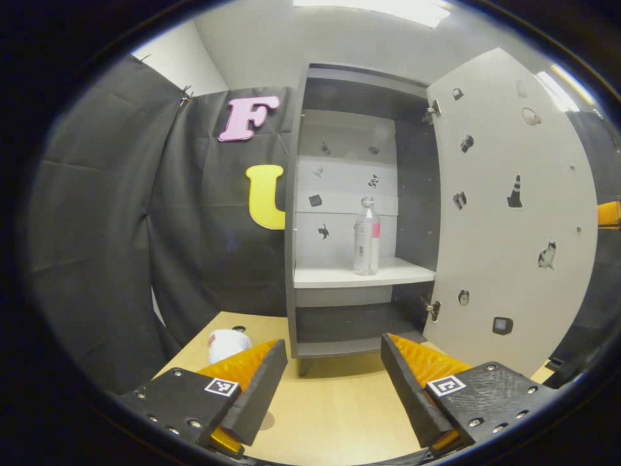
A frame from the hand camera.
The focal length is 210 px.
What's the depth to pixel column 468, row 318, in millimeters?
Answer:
Approx. 352 millimeters
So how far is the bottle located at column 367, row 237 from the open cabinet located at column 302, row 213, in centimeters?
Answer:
Approx. 34.3 centimeters
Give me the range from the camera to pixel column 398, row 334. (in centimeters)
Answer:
Approx. 57.3 centimeters
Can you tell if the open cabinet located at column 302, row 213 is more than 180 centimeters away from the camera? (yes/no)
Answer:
No
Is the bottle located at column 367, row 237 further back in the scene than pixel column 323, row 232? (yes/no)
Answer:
No
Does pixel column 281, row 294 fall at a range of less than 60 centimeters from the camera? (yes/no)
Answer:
No
